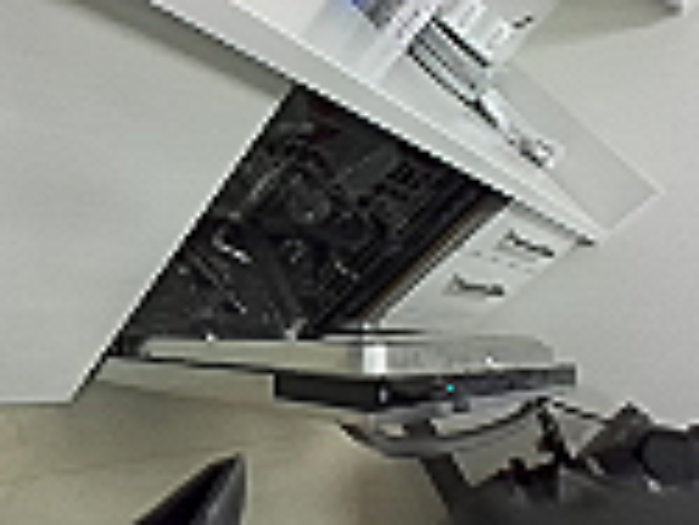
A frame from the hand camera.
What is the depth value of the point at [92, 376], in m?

0.893

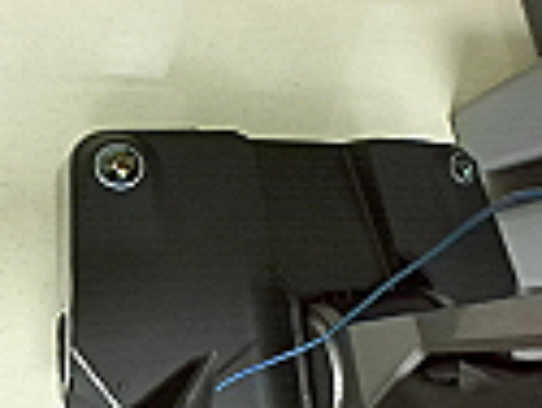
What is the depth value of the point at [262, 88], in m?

0.905

